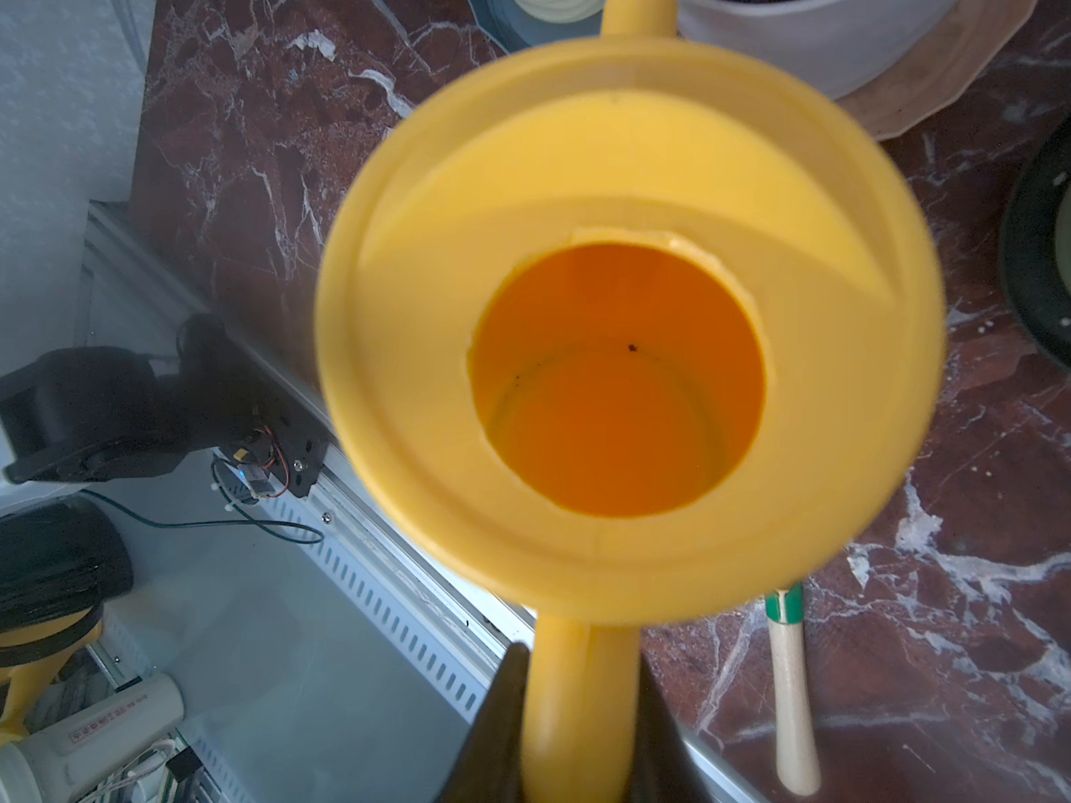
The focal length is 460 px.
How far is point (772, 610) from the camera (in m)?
0.25
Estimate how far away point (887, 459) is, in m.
0.06
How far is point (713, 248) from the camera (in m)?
0.07
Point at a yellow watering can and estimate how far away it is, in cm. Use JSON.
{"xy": [601, 188], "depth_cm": 6.9}
